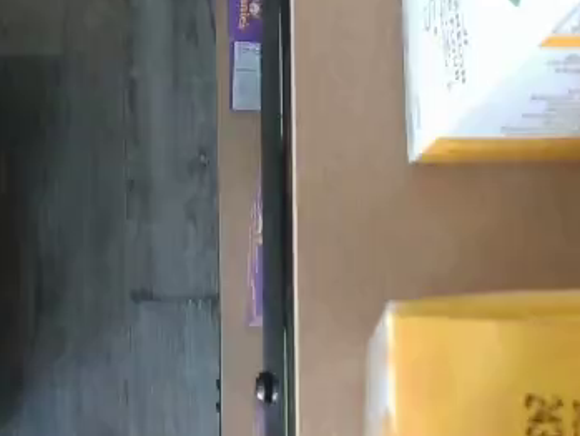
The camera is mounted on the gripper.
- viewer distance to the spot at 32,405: 93.7 cm
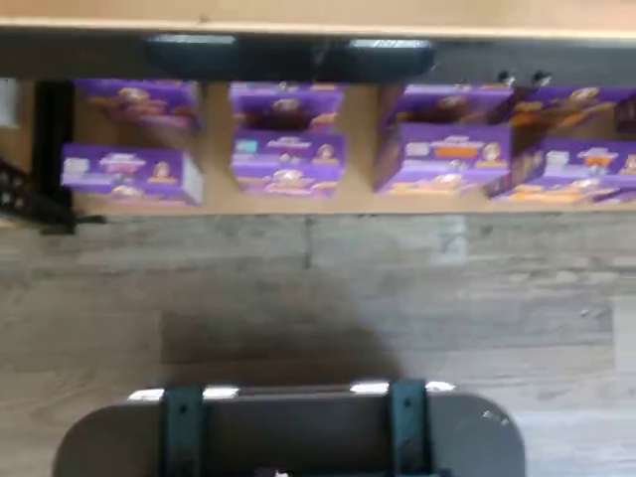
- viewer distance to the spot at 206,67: 31.7 cm
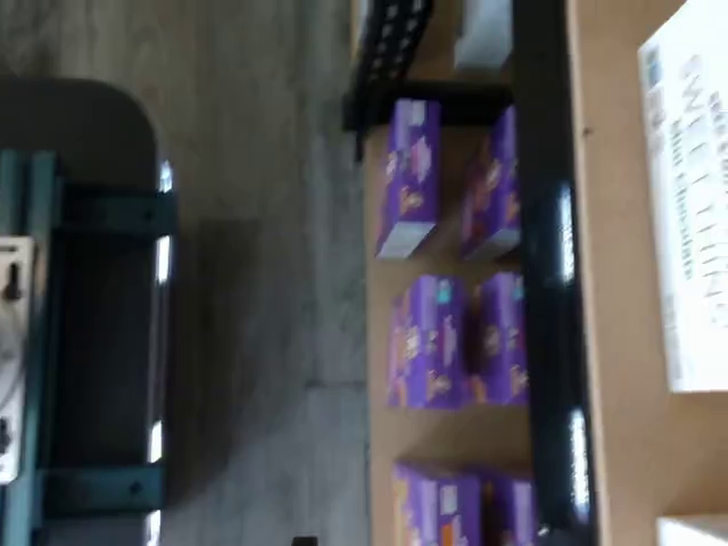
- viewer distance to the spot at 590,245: 27.4 cm
